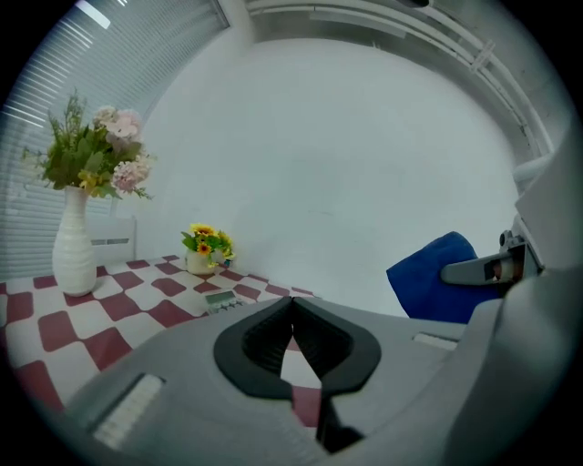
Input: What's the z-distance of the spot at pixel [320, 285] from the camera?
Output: Approximately 50.2 cm.
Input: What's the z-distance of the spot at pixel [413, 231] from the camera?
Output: Approximately 45.8 cm.
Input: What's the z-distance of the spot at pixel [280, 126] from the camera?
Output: Approximately 53.7 cm.
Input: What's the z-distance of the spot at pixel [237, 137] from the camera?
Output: Approximately 56.1 cm.
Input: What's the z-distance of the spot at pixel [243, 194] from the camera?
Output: Approximately 54.9 cm.
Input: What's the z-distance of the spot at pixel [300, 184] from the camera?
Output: Approximately 52.1 cm.
